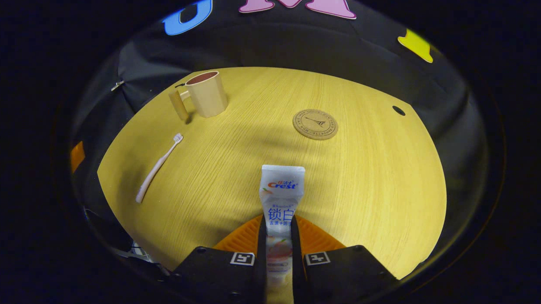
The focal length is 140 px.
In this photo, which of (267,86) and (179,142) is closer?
(179,142)

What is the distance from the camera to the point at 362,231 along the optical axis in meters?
0.13

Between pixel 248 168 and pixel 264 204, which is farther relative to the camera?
pixel 248 168

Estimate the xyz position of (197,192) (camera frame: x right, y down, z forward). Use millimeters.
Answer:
(-111, 68, 185)

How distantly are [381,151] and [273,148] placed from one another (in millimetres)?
213

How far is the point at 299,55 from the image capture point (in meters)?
0.39

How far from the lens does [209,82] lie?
0.22 m

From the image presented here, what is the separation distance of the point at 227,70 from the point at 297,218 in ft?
2.15

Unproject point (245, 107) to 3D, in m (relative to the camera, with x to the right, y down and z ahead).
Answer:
(-0.057, -0.117, 0.305)

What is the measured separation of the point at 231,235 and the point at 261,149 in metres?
0.16

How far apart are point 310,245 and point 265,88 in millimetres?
401

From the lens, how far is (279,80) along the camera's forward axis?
39.2cm

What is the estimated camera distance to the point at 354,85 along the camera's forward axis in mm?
384

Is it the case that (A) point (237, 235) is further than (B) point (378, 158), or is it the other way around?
(B) point (378, 158)

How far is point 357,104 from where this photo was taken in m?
0.31

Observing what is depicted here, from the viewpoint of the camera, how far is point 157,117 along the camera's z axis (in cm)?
31.8

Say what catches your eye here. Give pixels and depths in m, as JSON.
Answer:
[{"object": "white toothpaste tube", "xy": [280, 196], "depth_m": 0.124}, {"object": "beige faceted handled cup", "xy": [207, 95], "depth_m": 0.240}]

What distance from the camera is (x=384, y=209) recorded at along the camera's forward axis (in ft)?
0.48
